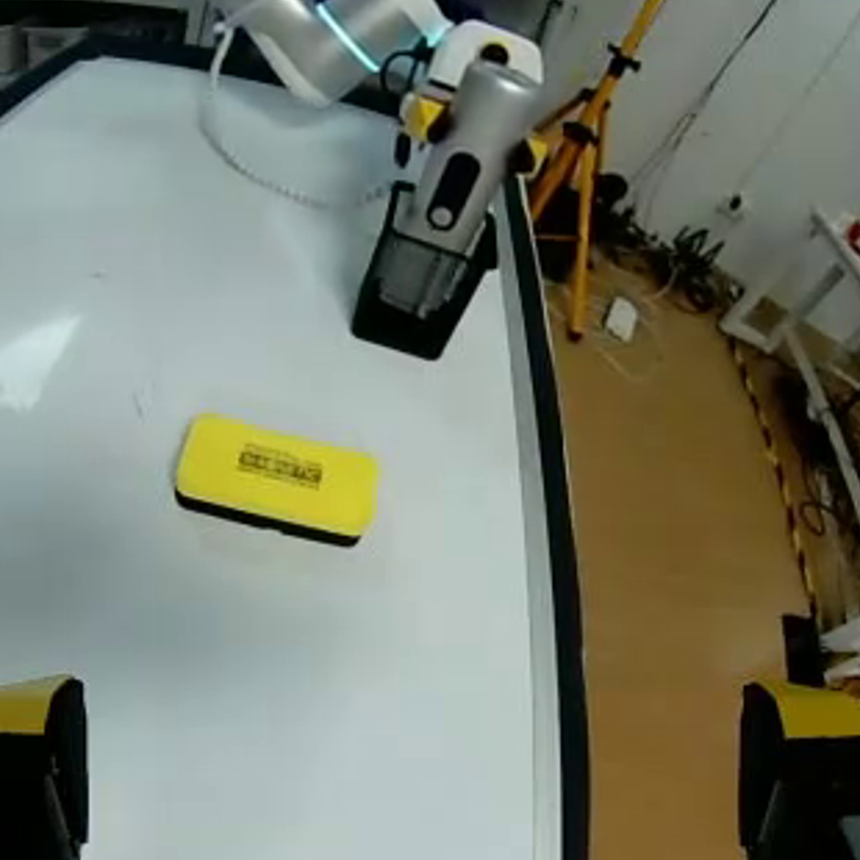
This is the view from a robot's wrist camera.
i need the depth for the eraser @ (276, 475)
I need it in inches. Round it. 12 inches.
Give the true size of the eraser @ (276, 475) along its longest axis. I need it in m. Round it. 0.11 meters.
